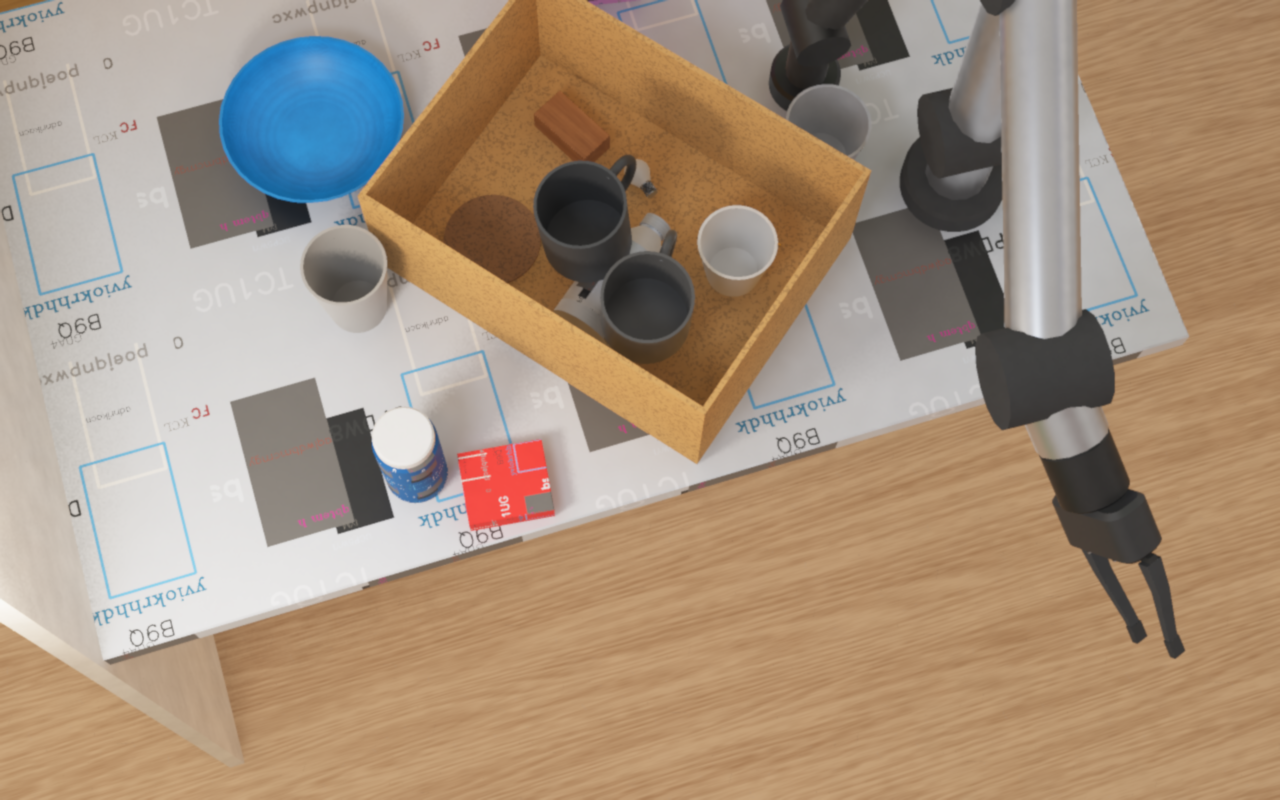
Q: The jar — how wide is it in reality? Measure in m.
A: about 0.06 m
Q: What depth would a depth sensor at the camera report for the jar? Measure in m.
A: about 1.79 m
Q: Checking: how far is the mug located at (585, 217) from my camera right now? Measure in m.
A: about 1.93 m
